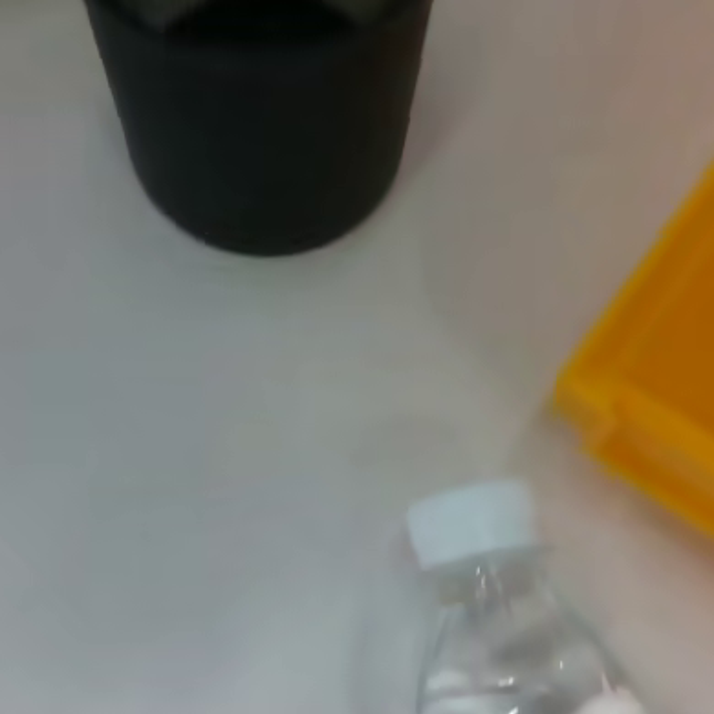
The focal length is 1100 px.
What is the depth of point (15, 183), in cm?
31.6
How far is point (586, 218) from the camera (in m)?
0.32
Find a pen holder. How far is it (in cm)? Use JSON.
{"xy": [259, 110], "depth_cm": 23.2}
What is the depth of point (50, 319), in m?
0.31
